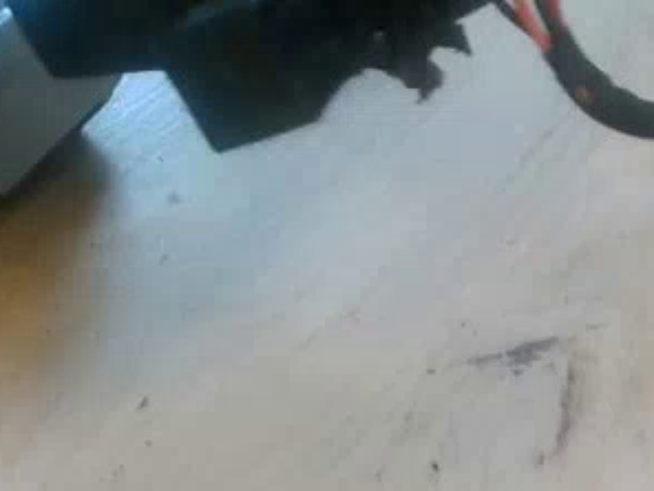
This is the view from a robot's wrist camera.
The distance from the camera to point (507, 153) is 48.3cm.
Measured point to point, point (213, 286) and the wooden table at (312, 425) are 5.8cm apart.
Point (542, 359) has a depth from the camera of 41.9cm.
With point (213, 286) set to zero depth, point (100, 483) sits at -5.8cm.
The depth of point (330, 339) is 40.7cm.
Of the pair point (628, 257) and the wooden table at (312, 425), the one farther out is point (628, 257).
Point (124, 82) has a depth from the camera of 47.0cm.
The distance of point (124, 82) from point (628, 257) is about 18.1cm.
